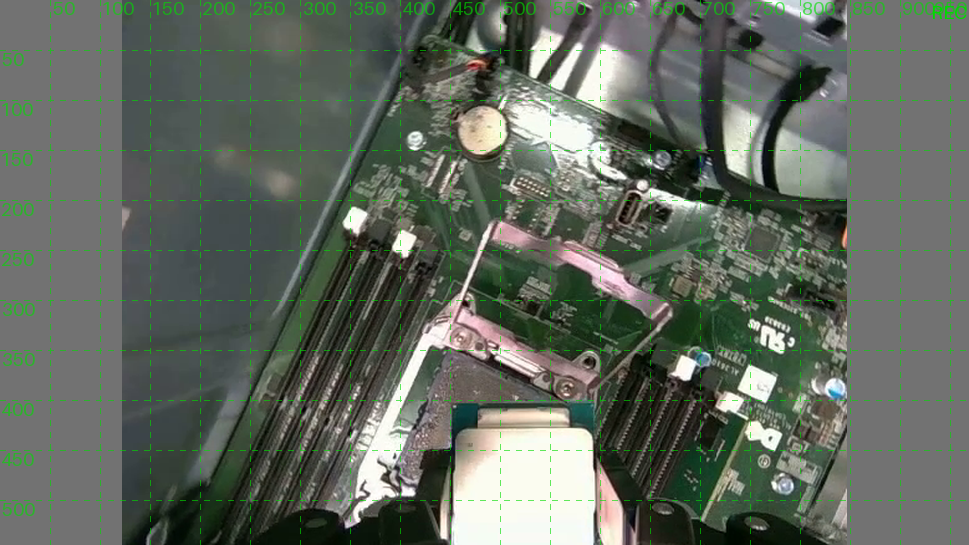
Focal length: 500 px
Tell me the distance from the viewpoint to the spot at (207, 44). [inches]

About 3.9 inches from the camera.

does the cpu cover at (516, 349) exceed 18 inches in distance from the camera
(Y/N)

N

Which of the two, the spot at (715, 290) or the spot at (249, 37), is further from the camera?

The more distant is the spot at (715, 290).

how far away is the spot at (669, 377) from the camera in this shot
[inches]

About 7.3 inches.

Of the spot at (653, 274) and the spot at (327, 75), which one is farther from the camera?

It's the spot at (653, 274).

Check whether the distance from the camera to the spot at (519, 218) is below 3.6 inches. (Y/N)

N

